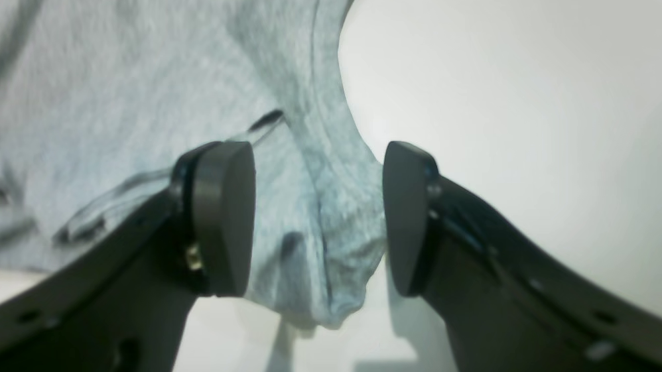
depth check: the point at (186,79) vs the point at (361,237), which is farther
the point at (186,79)

i need the depth for the point at (536,10)
23.6 centimeters

Find the distance between the point at (630,91) and the camera.
21.8 centimeters

